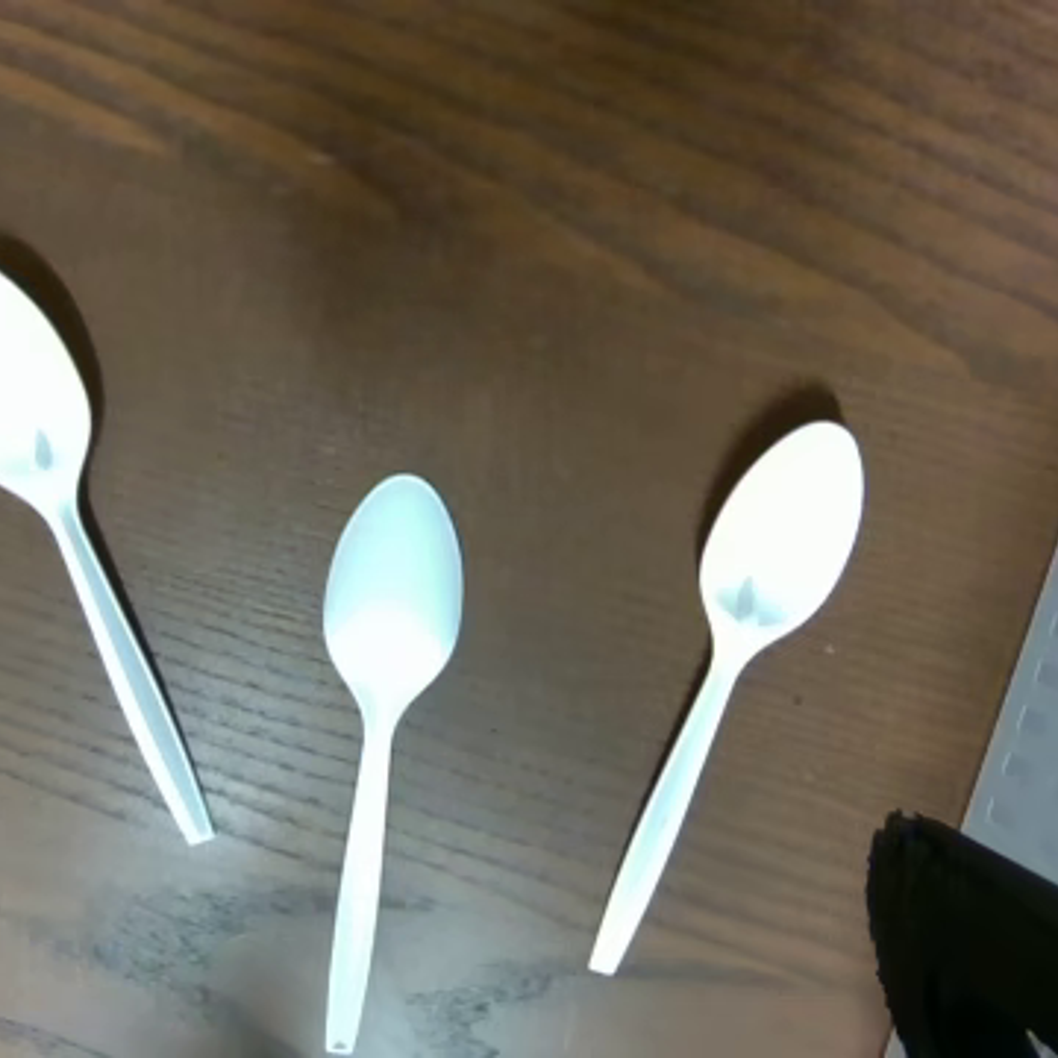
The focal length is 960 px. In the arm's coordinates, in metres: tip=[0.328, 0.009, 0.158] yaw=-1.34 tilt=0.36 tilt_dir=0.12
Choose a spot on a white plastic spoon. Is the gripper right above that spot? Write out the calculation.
White plastic spoon: pixel (395, 577)
Spot straight below the gripper: (383, 595)
Gap right in the image: about 0.002 m
Gap up in the image: about 0.005 m
Image right, in the arm's axes = (cos(yaw), sin(yaw)) = (cos(-1.34), sin(-1.34)) = (0.229, -0.973)
Image up, in the arm's axes = (-sin(yaw), cos(yaw)) = (0.973, 0.229)
Move = gap right * image right + gap up * image up = 0.002 * (0.229, -0.973) + 0.005 * (0.973, 0.229) = (0.005, -0.001) m
Target = tip + move = (0.328, 0.009) + (0.005, -0.001) = (0.333, 0.008) m
Length of the move = sqrt(0.005^2 + (-0.001)^2) = 0.005 m
Lined up (within 0.02 m)? 0.005 < 0.02, so yes
